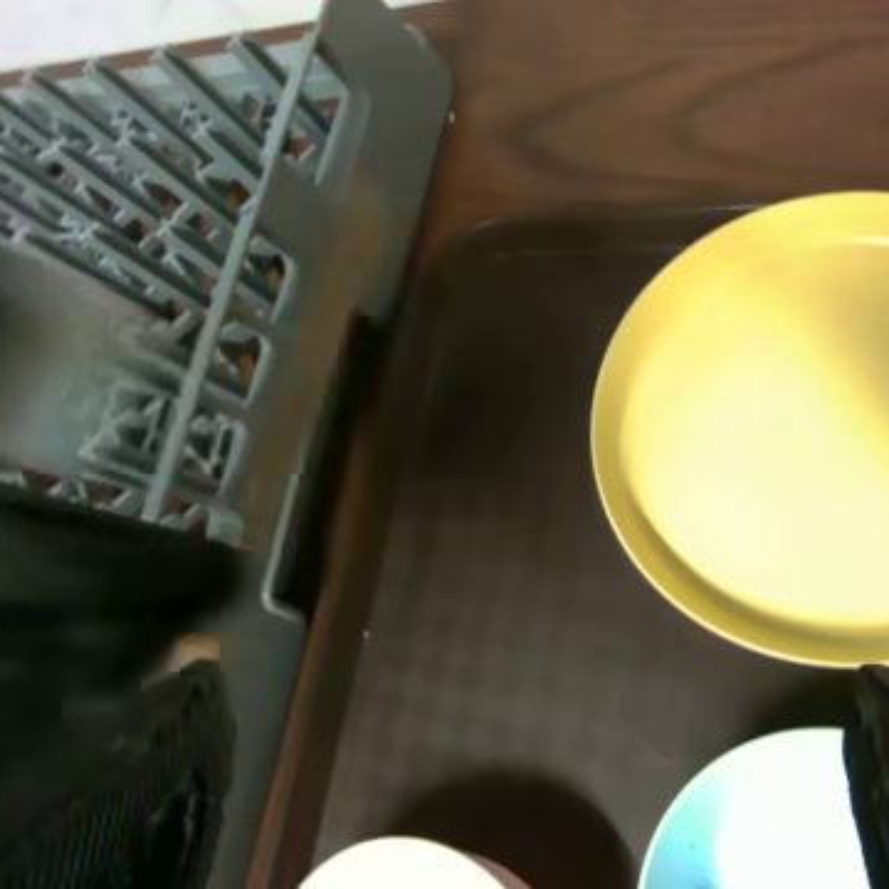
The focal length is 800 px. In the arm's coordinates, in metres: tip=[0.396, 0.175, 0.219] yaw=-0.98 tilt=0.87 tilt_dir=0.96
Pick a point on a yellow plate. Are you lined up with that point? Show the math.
Yellow plate: pixel (863, 416)
Going straight down, the gripper lands at: (759, 746)
Error right in the picture: about 0.046 m
Error up in the picture: about 0.119 m
Picture right, in the arm's axes = (cos(yaw), sin(yaw)) = (cos(-0.98), sin(-0.98)) = (0.557, -0.830)
Picture up, in the arm's axes = (-sin(yaw), cos(yaw)) = (0.830, 0.557)
Move = error right * picture right + error up * picture up = 0.046 * (0.557, -0.830) + 0.119 * (0.830, 0.557) = (0.124, 0.028) m
Goal = tip + move = (0.396, 0.175) + (0.124, 0.028) = (0.520, 0.203) m
Distance to move = sqrt(0.124^2 + 0.028^2) = 0.127 m
Lined up (within 0.02 m)? 0.127 >= 0.02, so no
